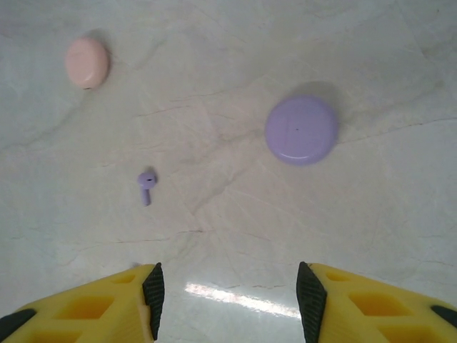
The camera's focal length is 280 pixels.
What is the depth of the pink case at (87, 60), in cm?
26.4
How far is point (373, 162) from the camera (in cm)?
18.9
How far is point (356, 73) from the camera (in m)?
0.190
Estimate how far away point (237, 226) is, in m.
0.232
